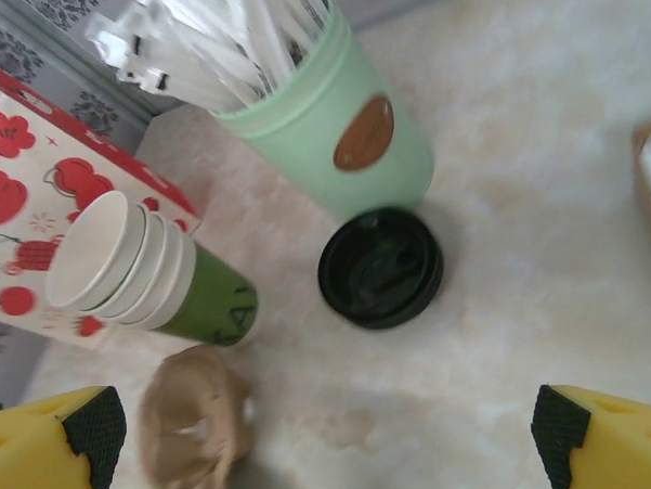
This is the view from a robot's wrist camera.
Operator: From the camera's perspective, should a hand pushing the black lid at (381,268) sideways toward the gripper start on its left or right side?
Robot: Right.
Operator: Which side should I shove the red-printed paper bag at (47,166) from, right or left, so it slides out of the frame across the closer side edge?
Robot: Right.
